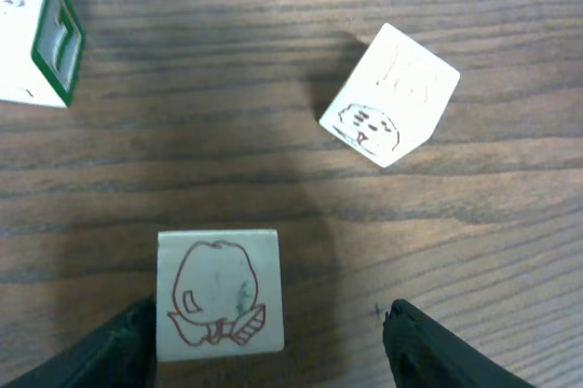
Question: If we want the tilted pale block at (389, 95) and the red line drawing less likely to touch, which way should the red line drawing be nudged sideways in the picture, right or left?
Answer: left

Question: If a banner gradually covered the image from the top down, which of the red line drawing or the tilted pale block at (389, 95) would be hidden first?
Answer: the tilted pale block

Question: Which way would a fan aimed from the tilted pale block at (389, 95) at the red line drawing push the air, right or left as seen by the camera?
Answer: left

